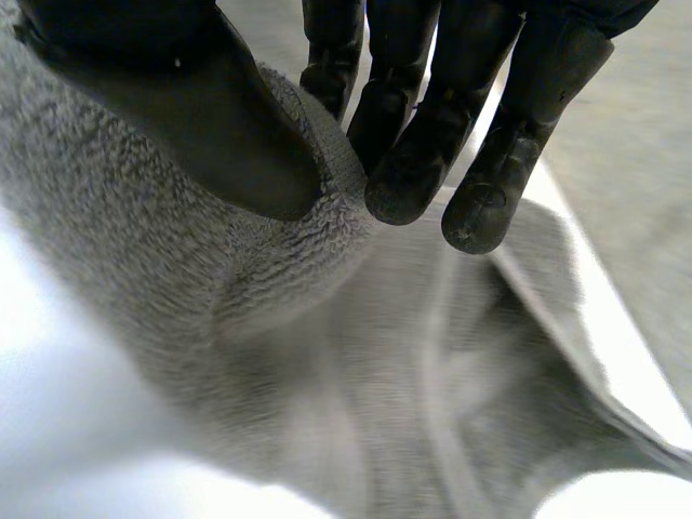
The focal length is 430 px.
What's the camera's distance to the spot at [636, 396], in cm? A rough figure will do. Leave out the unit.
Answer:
49
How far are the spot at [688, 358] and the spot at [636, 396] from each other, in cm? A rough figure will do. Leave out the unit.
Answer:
12
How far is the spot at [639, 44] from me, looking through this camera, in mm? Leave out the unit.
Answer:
637
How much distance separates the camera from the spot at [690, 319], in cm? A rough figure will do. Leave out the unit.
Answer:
55
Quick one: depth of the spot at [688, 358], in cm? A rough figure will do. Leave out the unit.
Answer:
55
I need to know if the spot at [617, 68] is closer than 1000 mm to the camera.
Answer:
yes
